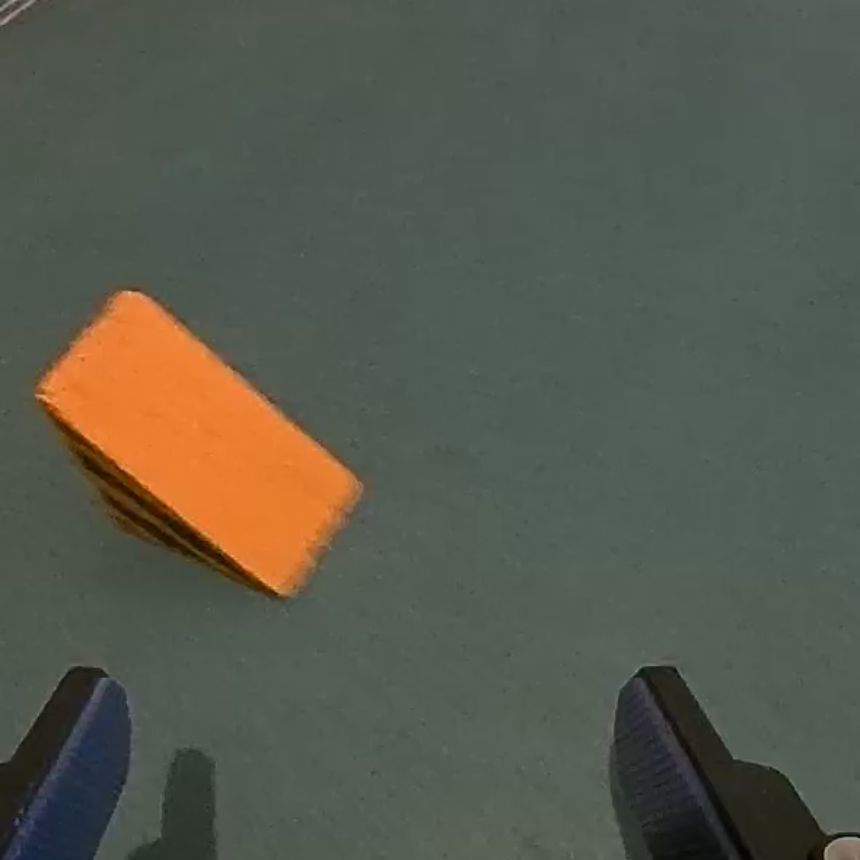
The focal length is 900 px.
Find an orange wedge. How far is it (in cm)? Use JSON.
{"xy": [207, 440], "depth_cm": 15.8}
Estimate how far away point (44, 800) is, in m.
0.084
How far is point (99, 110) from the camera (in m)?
0.296
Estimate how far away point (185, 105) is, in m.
0.288
